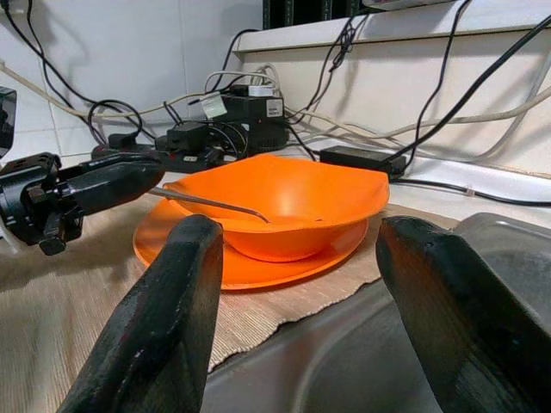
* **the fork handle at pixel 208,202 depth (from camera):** 29.5 cm
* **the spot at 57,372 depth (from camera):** 18.7 cm
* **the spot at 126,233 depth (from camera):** 35.2 cm
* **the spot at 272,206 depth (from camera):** 37.7 cm
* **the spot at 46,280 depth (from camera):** 27.4 cm
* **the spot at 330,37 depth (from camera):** 59.6 cm
